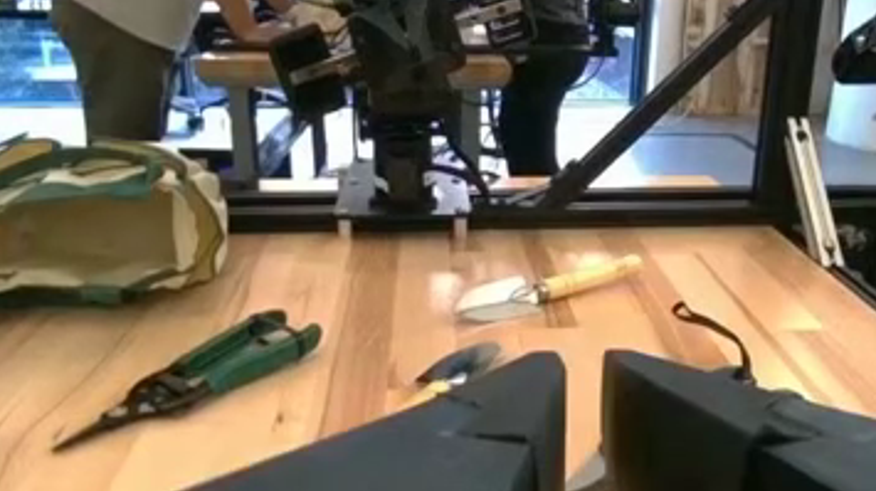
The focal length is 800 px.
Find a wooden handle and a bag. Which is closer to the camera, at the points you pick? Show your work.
Wooden handle: pixel (595, 277), depth ≈ 63.1 cm
Bag: pixel (70, 228), depth ≈ 55.8 cm
Comparison: 55.8 < 63.1
Closer: bag
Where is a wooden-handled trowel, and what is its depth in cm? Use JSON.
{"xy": [509, 297], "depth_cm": 59.6}
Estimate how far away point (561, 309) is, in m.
0.599
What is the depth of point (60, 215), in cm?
55.4
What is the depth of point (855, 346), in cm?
54.6
